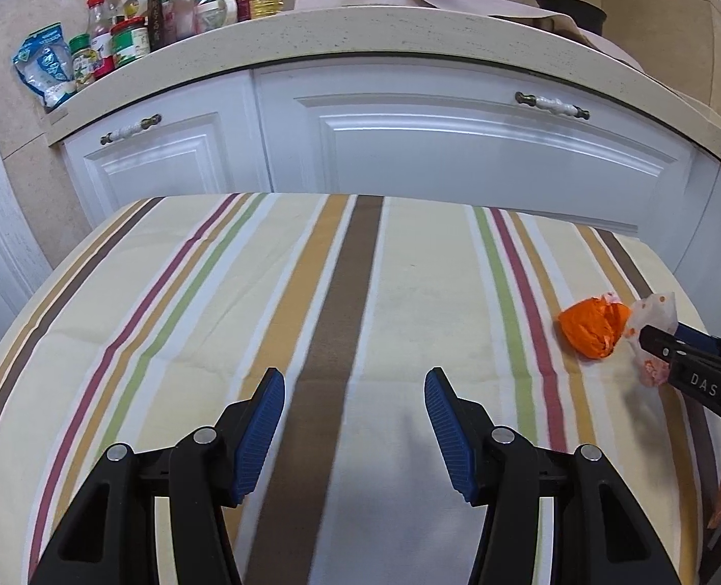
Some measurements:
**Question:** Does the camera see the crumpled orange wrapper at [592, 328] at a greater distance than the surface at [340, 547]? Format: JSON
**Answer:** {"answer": true}

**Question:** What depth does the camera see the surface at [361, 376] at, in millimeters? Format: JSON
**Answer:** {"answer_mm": 177}

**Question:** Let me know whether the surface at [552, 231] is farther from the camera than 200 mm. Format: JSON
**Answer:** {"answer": true}

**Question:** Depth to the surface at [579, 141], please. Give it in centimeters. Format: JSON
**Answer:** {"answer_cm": 34.9}

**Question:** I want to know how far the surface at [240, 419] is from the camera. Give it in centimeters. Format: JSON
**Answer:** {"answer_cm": 8.4}

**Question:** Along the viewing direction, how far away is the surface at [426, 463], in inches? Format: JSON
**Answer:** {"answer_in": 5.4}

